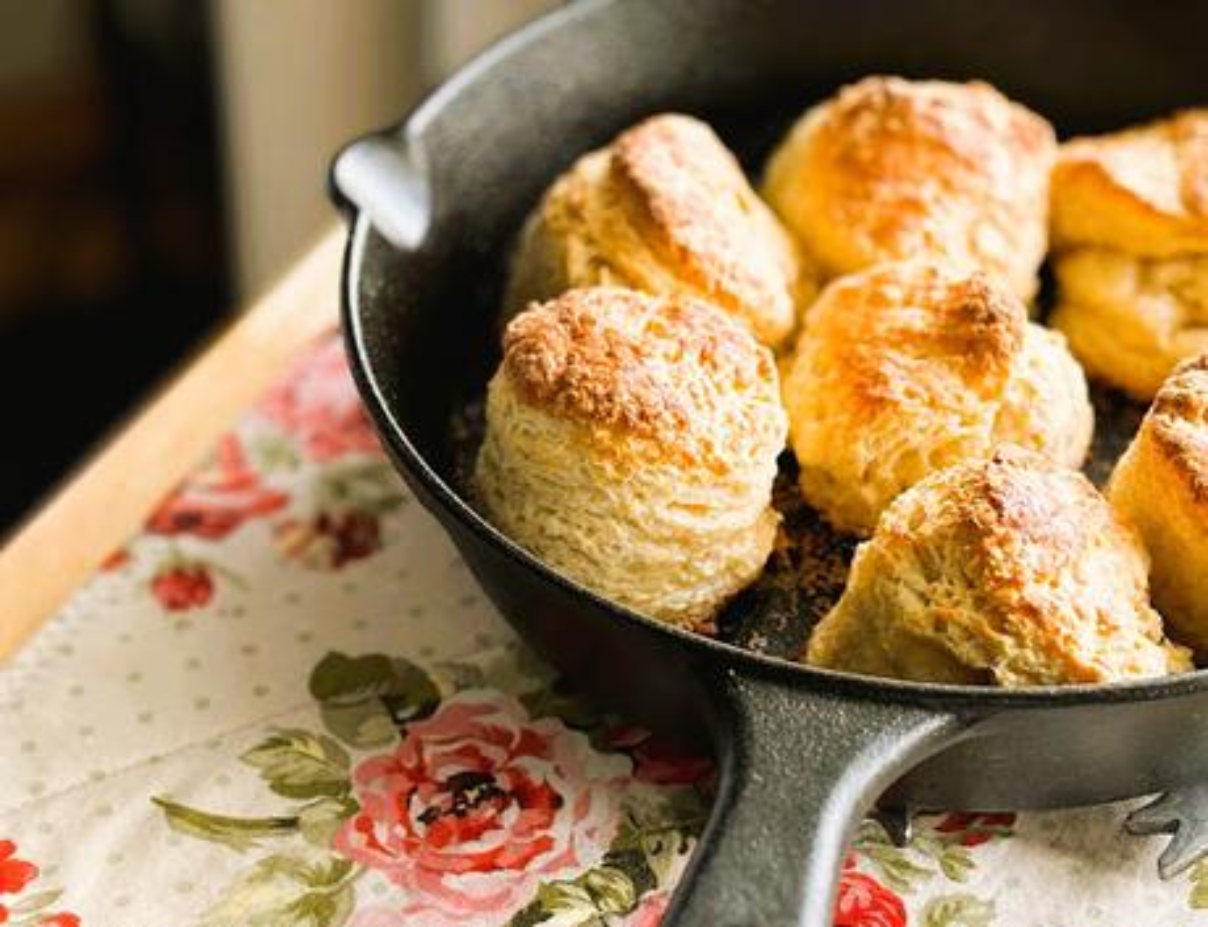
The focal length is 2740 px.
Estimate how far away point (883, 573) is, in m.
0.516
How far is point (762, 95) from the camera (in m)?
0.692
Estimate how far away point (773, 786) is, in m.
0.466
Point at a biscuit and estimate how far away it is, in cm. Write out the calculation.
Pixel: (999, 584)
Edge pixels: (844, 592), (1146, 581)
Apparent span = √((1146 - 844)² + (592 - 581)²) = 302 px
Real span ≈ 5.6 cm
Depth = focal length × real span / apparent span = 2740 × 5.6 / 302 = 50.8 cm
